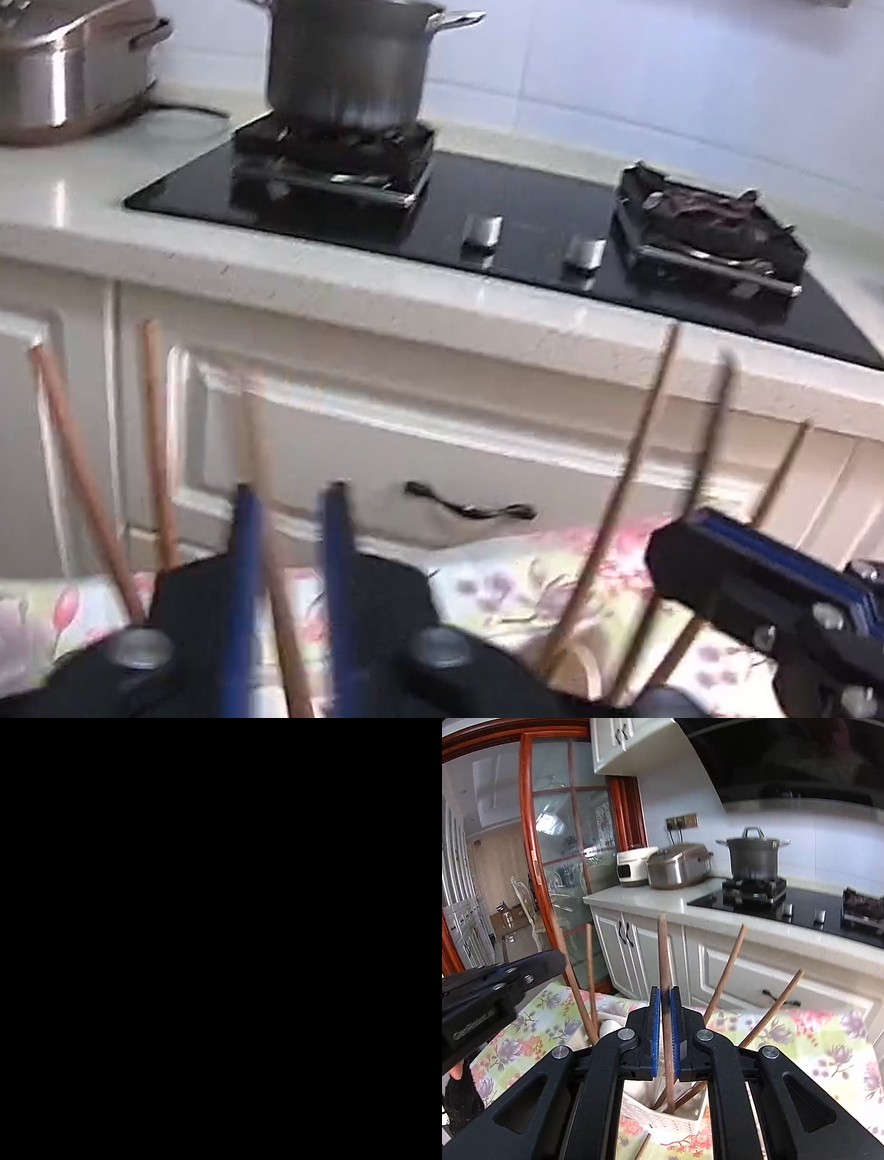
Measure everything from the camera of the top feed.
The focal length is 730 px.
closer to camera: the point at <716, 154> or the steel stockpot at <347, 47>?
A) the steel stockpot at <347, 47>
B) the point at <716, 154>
A
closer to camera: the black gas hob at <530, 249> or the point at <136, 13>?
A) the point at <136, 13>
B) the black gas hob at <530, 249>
B
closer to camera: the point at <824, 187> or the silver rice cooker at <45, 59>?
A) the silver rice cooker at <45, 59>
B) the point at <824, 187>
A
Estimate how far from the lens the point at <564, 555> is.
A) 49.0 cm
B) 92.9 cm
A
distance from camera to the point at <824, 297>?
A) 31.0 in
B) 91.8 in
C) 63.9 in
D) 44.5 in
A
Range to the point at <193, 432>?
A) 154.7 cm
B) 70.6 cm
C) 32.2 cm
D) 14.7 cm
B
